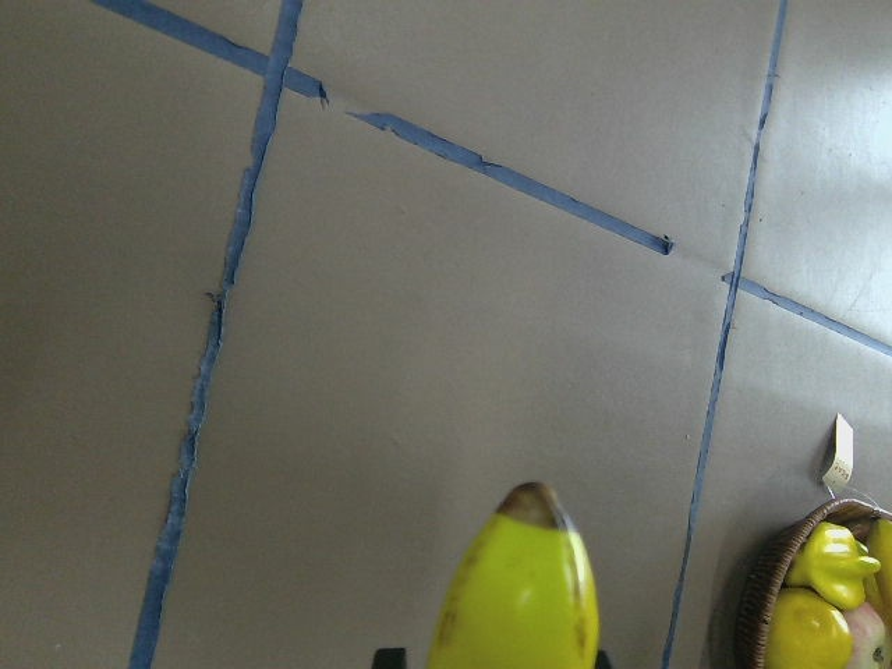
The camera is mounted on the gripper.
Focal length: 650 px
Can you tell me if the starfruit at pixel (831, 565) is too wide for a gripper that opens to 30 millimeters?

yes

Toward which side of the image, left or right, must the starfruit move to be horizontally centred?

left

